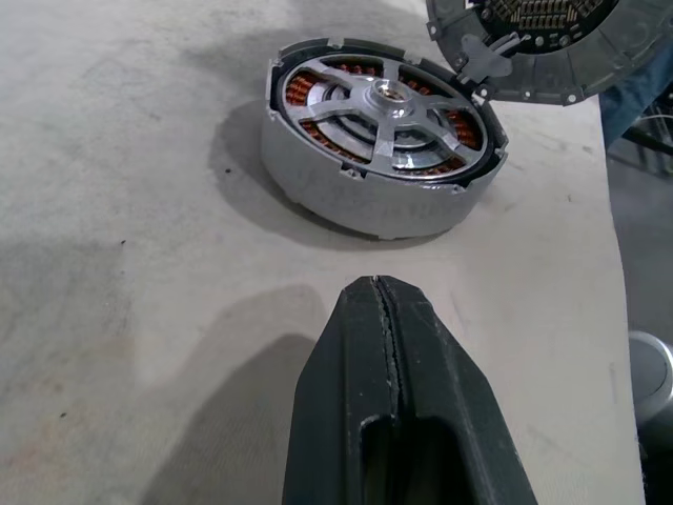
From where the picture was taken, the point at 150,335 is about 0.10 meters away.
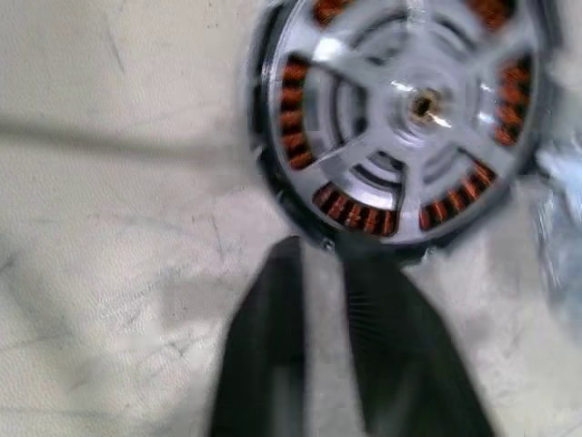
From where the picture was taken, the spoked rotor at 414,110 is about 0.11 meters away.
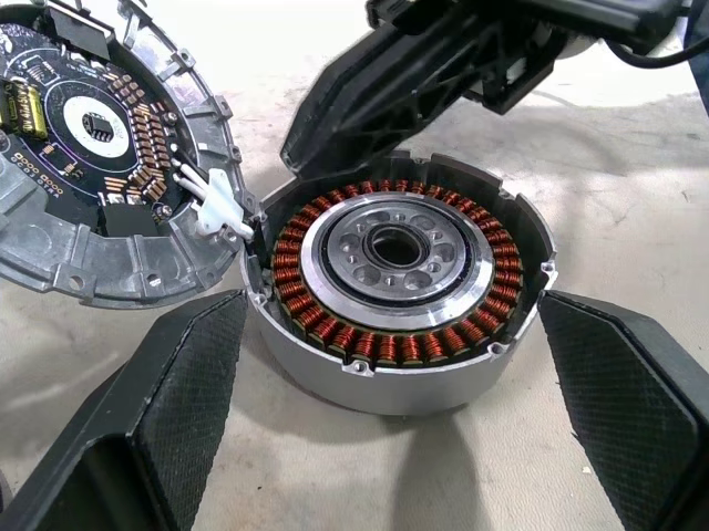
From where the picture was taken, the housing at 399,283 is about 0.13 meters away.
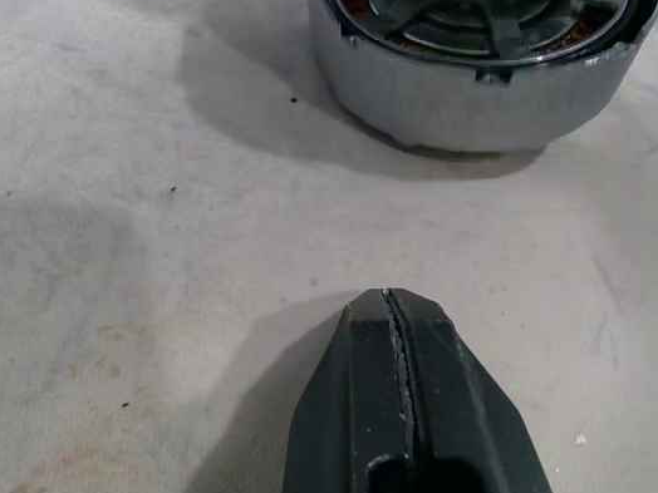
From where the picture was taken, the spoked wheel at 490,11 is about 0.11 meters away.
